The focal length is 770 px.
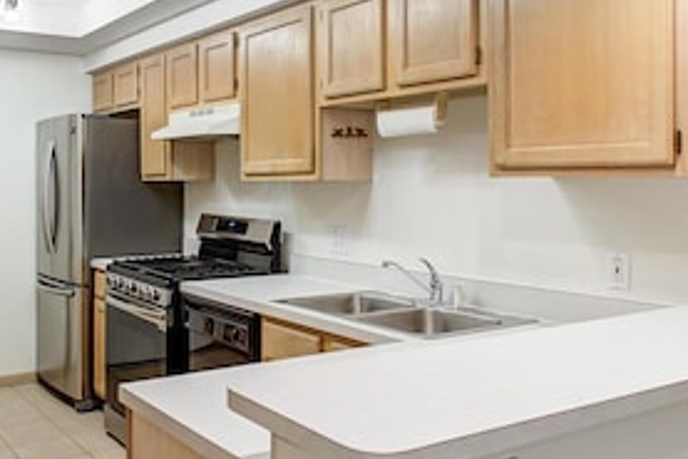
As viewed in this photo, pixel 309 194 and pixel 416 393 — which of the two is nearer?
pixel 416 393

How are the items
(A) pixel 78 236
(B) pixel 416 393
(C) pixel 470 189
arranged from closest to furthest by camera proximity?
1. (B) pixel 416 393
2. (C) pixel 470 189
3. (A) pixel 78 236

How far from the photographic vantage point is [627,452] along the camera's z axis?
1597 millimetres

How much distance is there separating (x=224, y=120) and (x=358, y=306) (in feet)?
3.73

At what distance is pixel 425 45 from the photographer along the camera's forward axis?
8.99 ft

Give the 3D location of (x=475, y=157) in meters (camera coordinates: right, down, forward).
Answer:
(0.48, -0.28, 3.01)

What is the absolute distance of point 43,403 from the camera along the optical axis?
453 cm

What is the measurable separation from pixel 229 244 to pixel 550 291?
6.44 ft

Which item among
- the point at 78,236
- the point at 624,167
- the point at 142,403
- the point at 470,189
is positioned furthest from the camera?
the point at 78,236

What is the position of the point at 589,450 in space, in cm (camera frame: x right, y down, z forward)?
(43, 39, 151)

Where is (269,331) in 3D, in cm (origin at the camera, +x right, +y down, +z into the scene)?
(-30, 38, 295)

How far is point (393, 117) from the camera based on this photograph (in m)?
2.96

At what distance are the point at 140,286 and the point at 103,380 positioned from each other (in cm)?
81

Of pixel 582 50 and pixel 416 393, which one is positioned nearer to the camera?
pixel 416 393

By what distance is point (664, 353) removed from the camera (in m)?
1.71

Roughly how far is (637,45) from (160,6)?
96.7 inches

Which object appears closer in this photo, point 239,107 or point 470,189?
point 470,189

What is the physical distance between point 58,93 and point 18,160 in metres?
0.54

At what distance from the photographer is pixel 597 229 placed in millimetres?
2652

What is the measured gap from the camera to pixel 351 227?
3588 mm

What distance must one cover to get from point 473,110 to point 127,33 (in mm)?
2372

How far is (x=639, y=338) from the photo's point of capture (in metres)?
1.87

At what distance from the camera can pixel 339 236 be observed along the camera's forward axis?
366 cm
